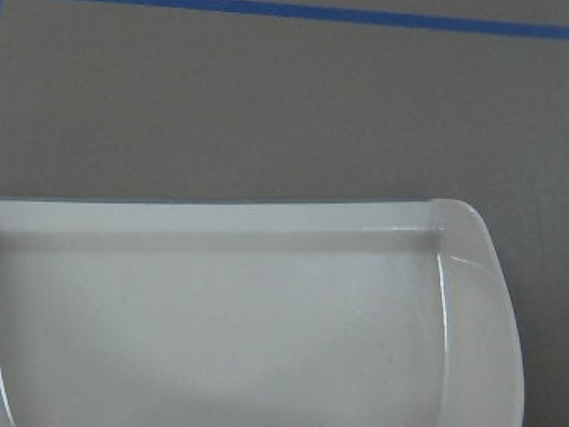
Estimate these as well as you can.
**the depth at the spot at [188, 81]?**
Looks like 378 mm.

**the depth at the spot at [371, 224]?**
Looks like 355 mm.

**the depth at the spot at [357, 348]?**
Looks like 326 mm.

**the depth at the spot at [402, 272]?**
Looks like 347 mm.

